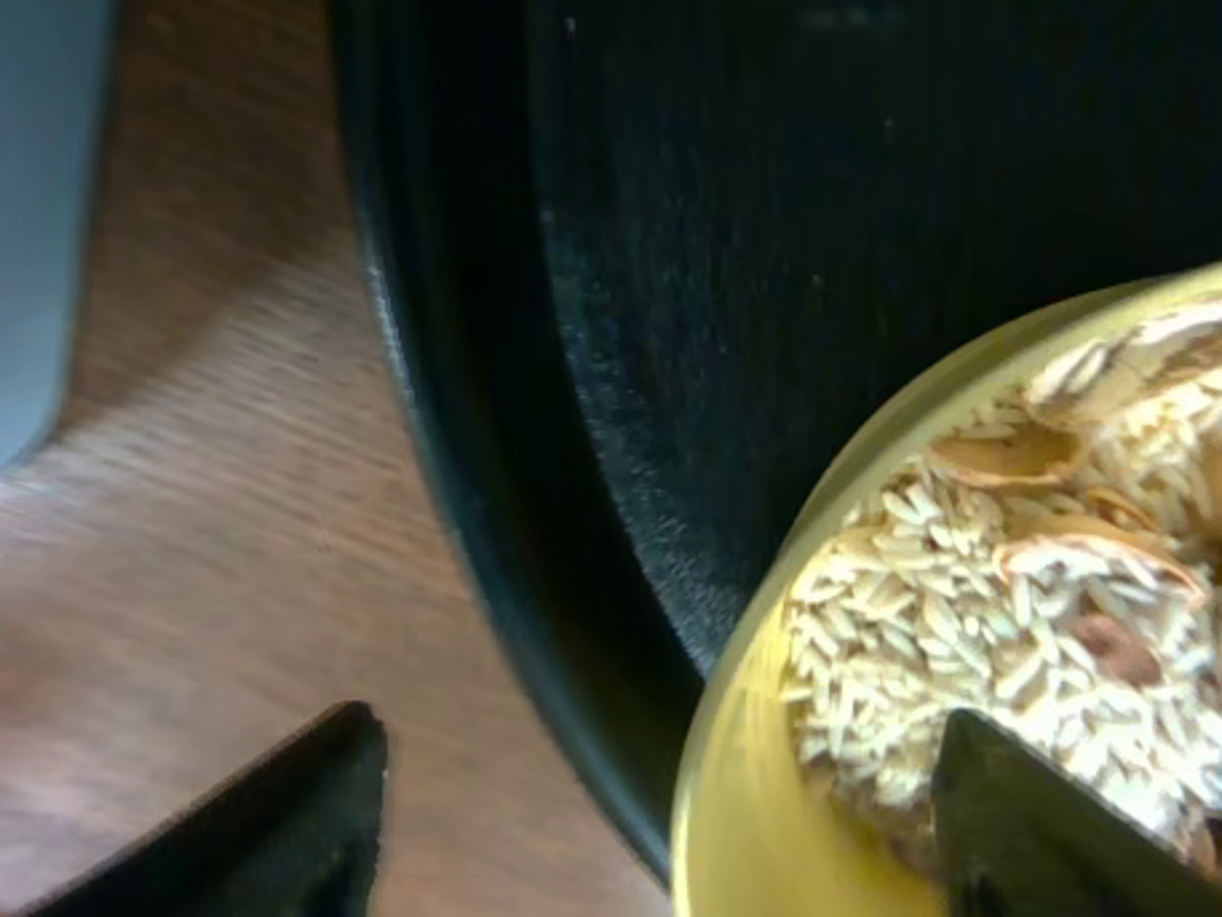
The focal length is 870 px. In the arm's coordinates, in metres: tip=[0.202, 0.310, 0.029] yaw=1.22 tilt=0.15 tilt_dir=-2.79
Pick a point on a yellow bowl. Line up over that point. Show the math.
Yellow bowl: at (776, 859)
Where the gripper would land: (674, 611)
Offset right in the picture ~ 0.015 m
Offset up in the picture ~ -0.017 m
Picture right, in the arm's axes = (cos(yaw), sin(yaw)) = (cos(1.22), sin(1.22)) = (0.344, 0.939)
Picture up, in the arm's axes = (-sin(yaw), cos(yaw)) = (-0.939, 0.344)
Move = offset right * picture right + offset up * picture up = 0.015 * (0.344, 0.939) + (-0.017) * (-0.939, 0.344) = (0.021, 0.008) m
New position = tip + move = (0.202, 0.310) + (0.021, 0.008) = (0.223, 0.318) m
Distance to move = sqrt(0.021**2 + 0.008**2) = 0.022 m
Lined up to begin with (within 0.02 m)? 0.022 >= 0.02, so no
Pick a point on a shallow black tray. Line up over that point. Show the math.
Shallow black tray: at (734, 169)
Where the gripper would land: (674, 611)
Offset right in the picture ~ 0.007 m
Offset up in the picture ~ 0.060 m
Picture right, in the arm's axes = (cos(yaw), sin(yaw)) = (cos(1.22), sin(1.22)) = (0.344, 0.939)
Picture up, in the arm's axes = (-sin(yaw), cos(yaw)) = (-0.939, 0.344)
Move = offset right * picture right + offset up * picture up = 0.007 * (0.344, 0.939) + 0.060 * (-0.939, 0.344) = (-0.054, 0.027) m
New position = tip + move = (0.202, 0.310) + (-0.054, 0.027) = (0.148, 0.337) m
Distance to move = sqrt((-0.054)**2 + 0.027**2) = 0.060 m
Lined up to begin with (within 0.02 m)? 0.060 >= 0.02, so no
